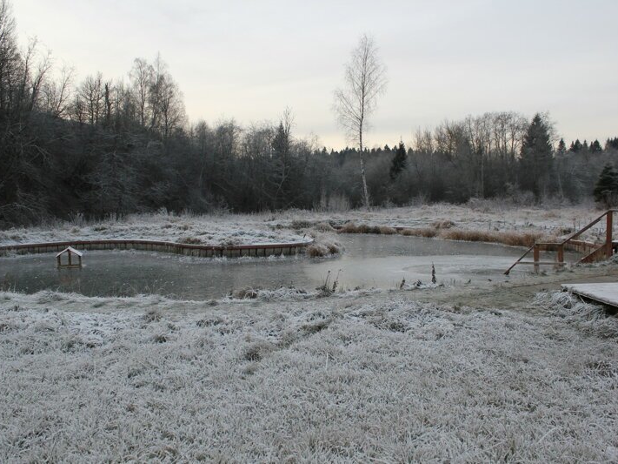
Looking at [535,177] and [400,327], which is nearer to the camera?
[400,327]

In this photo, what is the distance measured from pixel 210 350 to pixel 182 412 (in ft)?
3.45

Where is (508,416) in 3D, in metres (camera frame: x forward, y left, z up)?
(2.52, -1.11, -1.02)

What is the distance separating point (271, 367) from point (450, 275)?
244 inches

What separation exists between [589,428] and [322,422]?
4.64ft

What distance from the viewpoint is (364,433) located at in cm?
235

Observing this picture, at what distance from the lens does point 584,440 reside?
7.56ft

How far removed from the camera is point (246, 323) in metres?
4.34

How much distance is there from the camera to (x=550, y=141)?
36.2m

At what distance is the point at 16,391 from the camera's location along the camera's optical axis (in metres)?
2.84

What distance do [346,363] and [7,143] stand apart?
779 inches

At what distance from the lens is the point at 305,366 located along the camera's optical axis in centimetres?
321

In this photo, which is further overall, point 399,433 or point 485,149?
point 485,149

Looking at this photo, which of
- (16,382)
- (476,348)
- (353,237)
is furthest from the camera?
(353,237)

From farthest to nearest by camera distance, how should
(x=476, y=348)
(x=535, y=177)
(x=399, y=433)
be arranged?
(x=535, y=177), (x=476, y=348), (x=399, y=433)

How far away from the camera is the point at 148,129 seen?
26827 millimetres

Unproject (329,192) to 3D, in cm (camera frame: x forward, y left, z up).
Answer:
(3221, -148, 281)

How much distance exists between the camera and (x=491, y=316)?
14.6 feet

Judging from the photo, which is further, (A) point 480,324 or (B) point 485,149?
(B) point 485,149

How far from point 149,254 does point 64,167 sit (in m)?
13.2

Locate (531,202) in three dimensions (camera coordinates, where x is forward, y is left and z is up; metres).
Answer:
(28.81, -14.12, 1.88)

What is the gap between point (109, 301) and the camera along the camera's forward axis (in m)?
5.63

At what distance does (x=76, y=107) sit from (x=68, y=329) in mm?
23461
